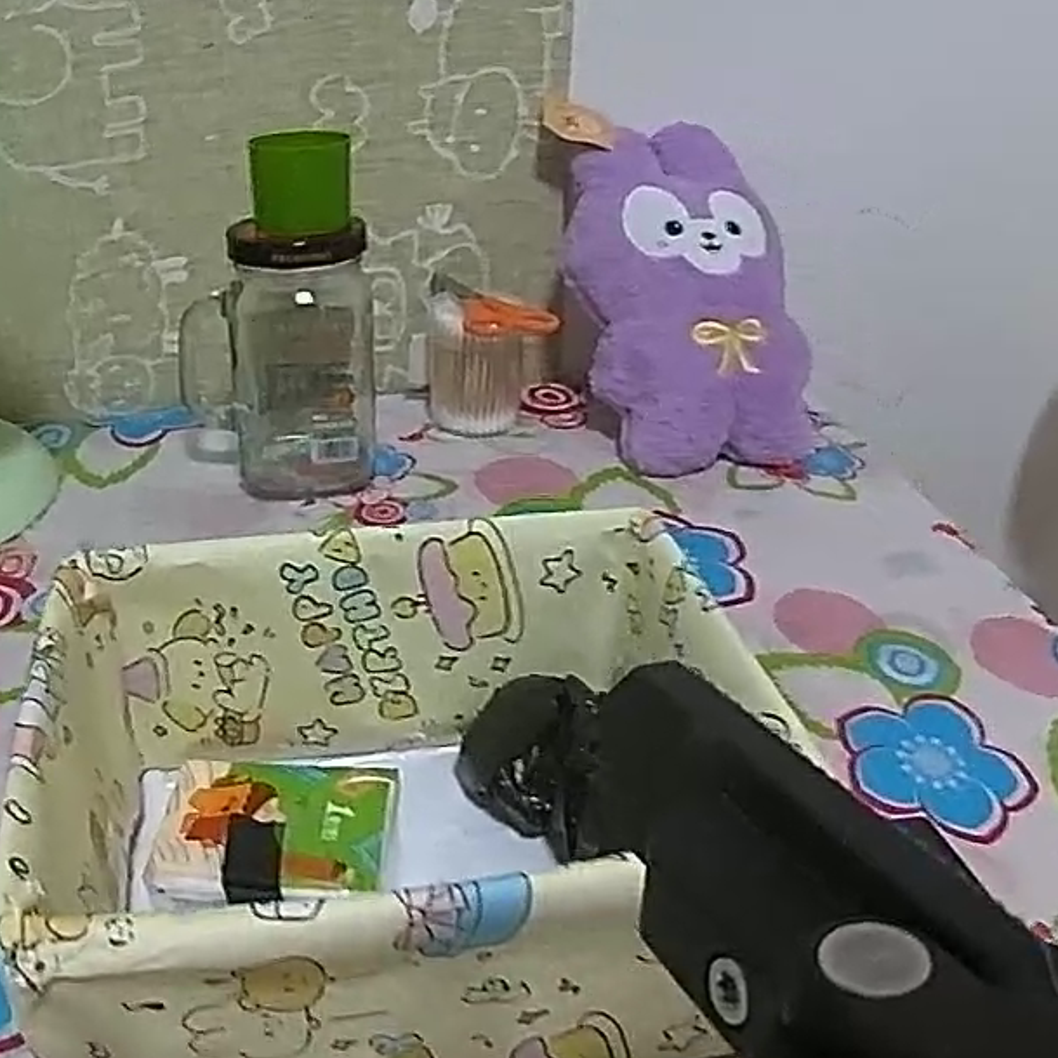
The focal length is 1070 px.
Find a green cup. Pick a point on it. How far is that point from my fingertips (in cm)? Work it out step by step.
Where the fingertips would meet: at (400, 784), depth ≈ 13.1 cm
Green cup: at (303, 185), depth ≈ 50.3 cm
Forward = object depth − fingertip depth = 50.3 − 13.1 = 37.2 cm
Right of the fingertips ≈ -4.8 cm
Down from the fingertips ≈ -19.0 cm
Total distance = √(forward² + right² + down²) = √(37.2² + (-4.8)² + (-19.0)²) = 42.0 cm
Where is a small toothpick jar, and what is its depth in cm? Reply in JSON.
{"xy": [480, 379], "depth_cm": 62.1}
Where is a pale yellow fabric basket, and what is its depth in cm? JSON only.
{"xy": [376, 1013], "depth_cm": 22.3}
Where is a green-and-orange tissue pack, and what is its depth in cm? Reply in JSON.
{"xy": [297, 826], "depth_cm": 31.1}
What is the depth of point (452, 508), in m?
0.56
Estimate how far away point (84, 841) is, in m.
0.26
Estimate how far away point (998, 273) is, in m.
0.74
